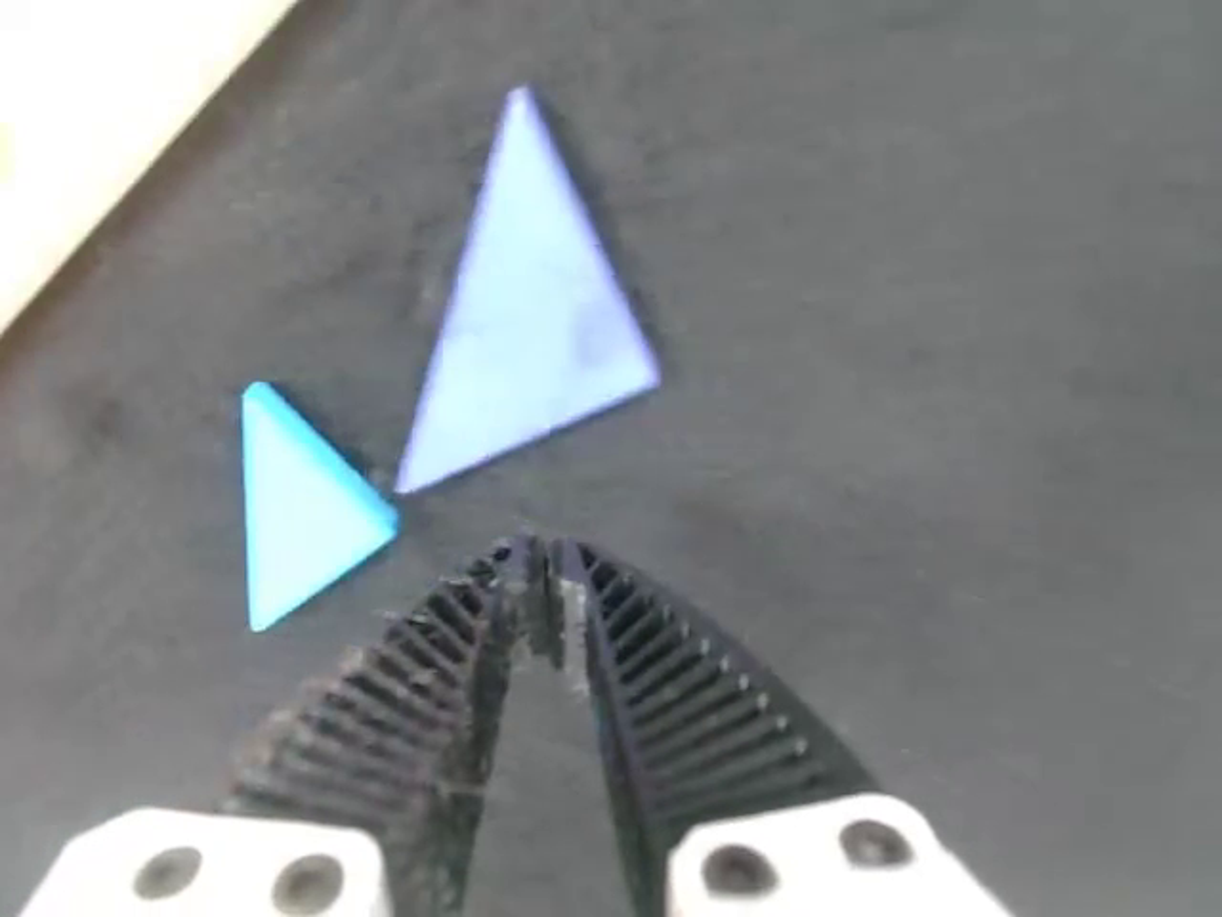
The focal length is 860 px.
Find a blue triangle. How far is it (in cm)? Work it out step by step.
Location: (316, 516)
Opposite edges: (244, 507), (386, 502)
Size in pixels = sqrt((386 - 244)**2 + (507 - 502)**2) = 142 px
Real size ~ 2.4 cm
Depth = focal length * real size / size in pixels = 860 * 2.4 / 142 = 14.5 cm
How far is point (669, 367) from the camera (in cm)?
14.8
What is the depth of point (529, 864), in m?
0.20
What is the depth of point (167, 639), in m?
0.17
